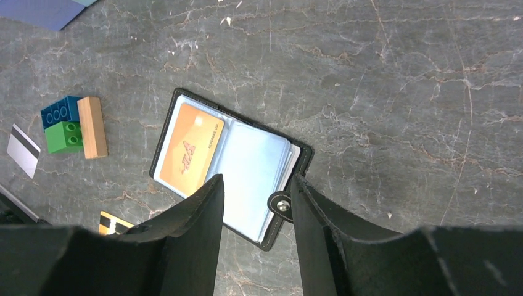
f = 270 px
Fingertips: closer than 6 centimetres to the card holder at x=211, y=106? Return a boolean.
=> false
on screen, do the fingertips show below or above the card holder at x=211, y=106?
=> below
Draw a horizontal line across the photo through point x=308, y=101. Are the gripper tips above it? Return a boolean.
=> false
